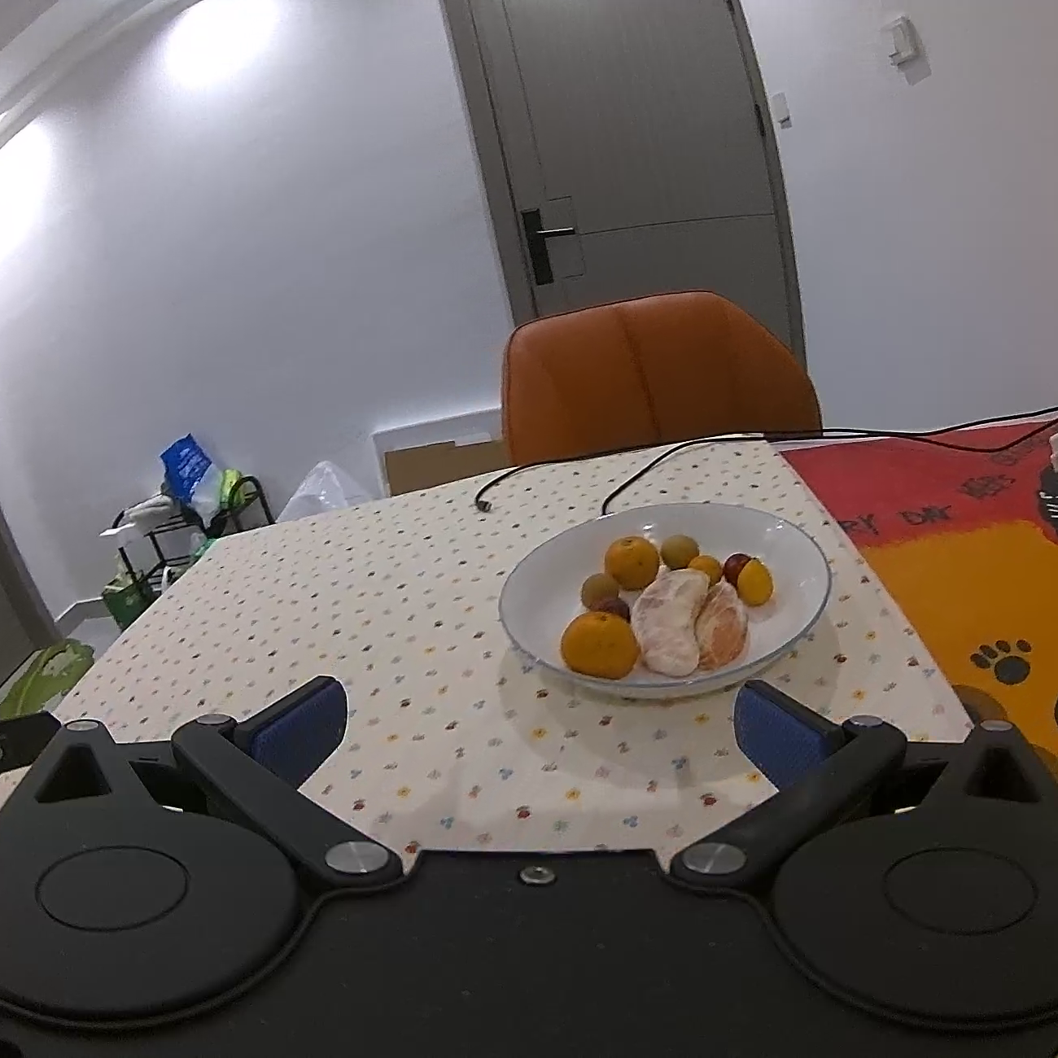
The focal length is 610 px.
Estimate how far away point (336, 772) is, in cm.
32.3
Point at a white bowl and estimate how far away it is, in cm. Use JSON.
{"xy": [797, 561], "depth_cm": 37.4}
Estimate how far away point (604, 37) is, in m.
1.360
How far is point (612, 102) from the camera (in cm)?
146.0
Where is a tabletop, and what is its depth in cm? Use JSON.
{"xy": [390, 618], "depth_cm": 47.3}
